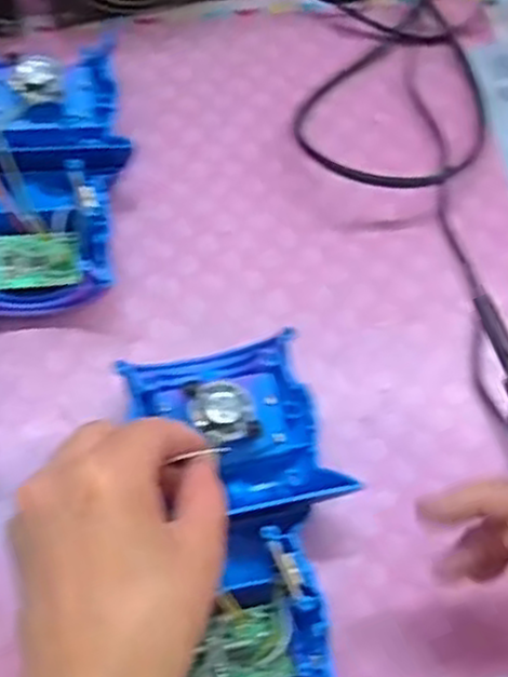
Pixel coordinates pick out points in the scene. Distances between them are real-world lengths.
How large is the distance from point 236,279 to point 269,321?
0.030 meters

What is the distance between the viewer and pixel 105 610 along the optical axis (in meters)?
0.255

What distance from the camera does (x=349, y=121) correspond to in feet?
1.567

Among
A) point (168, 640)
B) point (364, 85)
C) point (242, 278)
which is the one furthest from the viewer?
point (364, 85)

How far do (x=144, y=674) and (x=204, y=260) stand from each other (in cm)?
22.9

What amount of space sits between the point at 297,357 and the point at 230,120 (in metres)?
0.148

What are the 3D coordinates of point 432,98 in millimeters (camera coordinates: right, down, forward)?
(99, -133, 481)

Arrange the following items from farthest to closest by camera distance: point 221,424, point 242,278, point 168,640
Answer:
1. point 242,278
2. point 221,424
3. point 168,640

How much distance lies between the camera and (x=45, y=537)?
10.63 inches

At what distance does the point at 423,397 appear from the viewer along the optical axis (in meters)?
0.407

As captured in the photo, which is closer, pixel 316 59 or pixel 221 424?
pixel 221 424

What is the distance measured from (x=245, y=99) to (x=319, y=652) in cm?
30.2

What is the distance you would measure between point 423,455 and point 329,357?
0.213 ft

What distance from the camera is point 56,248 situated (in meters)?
0.405

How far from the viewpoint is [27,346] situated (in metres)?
0.405

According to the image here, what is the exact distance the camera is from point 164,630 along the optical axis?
0.265m

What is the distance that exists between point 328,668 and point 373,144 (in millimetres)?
281

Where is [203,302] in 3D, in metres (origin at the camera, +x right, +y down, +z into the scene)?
(-0.026, -0.018, 0.421)

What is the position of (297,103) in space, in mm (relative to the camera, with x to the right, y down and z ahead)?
(24, -132, 479)

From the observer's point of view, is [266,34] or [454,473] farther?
[266,34]

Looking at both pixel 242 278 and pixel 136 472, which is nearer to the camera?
pixel 136 472

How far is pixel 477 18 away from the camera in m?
0.515

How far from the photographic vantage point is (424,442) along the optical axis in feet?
1.300
